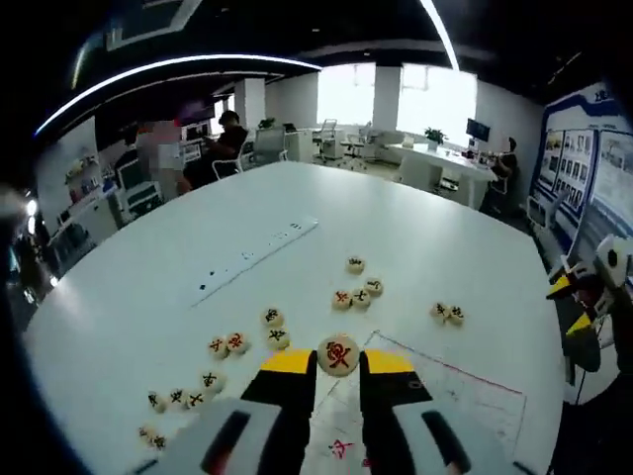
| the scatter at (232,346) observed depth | 205 millimeters |
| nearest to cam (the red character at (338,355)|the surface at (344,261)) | the red character at (338,355) |
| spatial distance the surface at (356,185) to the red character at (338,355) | 633 millimeters |
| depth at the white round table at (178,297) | 264 millimeters |
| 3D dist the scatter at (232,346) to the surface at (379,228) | 360 millimeters |
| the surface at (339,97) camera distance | 3895 millimeters |
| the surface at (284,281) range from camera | 307 millimeters |
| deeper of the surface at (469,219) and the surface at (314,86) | the surface at (314,86) |
